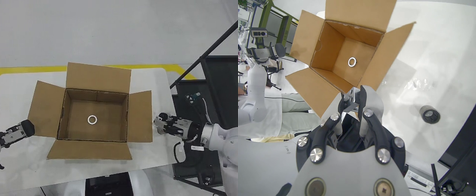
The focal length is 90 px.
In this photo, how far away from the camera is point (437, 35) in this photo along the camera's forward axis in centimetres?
29.4

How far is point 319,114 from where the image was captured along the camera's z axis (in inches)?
10.74

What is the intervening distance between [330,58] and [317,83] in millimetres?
215

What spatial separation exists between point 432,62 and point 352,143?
2.519 feet

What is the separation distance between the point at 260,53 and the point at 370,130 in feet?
1.806

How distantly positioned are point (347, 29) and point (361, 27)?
97mm

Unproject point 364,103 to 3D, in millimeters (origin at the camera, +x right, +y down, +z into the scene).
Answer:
(13, 10, 97)

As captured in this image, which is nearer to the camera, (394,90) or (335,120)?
(335,120)

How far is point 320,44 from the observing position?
42.9 cm

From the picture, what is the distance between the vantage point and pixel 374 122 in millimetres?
74

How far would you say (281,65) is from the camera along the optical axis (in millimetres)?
2453

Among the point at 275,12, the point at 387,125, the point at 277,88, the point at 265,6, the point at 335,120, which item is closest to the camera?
the point at 335,120

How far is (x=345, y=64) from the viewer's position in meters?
0.519

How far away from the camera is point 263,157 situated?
241 millimetres

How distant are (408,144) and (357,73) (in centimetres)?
40.7

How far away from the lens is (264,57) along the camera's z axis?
0.375m

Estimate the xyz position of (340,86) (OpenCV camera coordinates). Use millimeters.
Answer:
(-54, -35, 397)

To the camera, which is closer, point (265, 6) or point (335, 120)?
point (335, 120)

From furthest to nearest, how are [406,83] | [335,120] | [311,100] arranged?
[406,83], [311,100], [335,120]

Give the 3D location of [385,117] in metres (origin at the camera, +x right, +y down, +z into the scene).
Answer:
(0.154, 0.110, 0.414)

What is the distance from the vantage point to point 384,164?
0.170 feet

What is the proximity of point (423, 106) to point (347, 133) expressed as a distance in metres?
0.679

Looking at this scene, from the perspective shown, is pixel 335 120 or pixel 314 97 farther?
pixel 314 97
